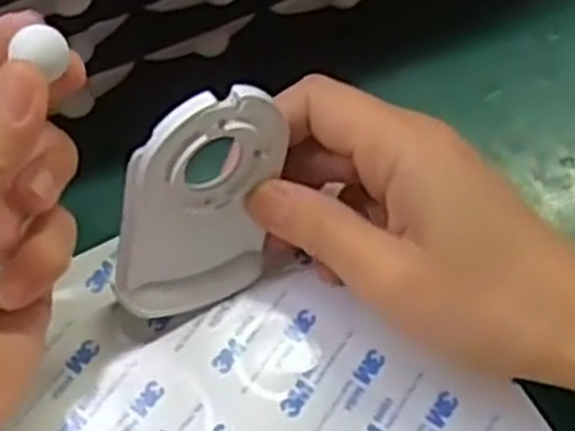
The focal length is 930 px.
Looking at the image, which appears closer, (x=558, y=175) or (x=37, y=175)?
(x=37, y=175)

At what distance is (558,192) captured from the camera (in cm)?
36.3

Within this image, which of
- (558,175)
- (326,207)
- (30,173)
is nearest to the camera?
(30,173)

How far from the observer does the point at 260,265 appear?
1.099 feet

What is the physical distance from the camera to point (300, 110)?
0.302 meters

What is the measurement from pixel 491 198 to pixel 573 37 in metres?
0.148

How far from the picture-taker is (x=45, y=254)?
27.2 centimetres

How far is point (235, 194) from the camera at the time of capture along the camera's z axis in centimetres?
30.7

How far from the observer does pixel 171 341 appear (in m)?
0.325

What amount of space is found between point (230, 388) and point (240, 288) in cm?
3.6

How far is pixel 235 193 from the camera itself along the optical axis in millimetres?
306

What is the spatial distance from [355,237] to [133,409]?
9.5 cm

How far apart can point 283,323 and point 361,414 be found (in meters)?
0.041

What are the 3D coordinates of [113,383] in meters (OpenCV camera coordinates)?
(-0.060, 0.058, 0.315)

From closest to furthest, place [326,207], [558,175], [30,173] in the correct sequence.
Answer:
[30,173]
[326,207]
[558,175]

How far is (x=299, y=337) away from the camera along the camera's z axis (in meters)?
0.328

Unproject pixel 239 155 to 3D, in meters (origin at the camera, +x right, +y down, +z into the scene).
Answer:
(-0.016, -0.019, 0.300)

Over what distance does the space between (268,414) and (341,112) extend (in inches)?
4.09

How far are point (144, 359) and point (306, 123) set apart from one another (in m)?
0.099

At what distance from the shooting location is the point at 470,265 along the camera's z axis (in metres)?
0.278

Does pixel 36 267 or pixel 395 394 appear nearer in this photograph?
pixel 36 267

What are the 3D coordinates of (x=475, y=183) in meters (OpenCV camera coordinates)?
(0.056, -0.010, 0.283)
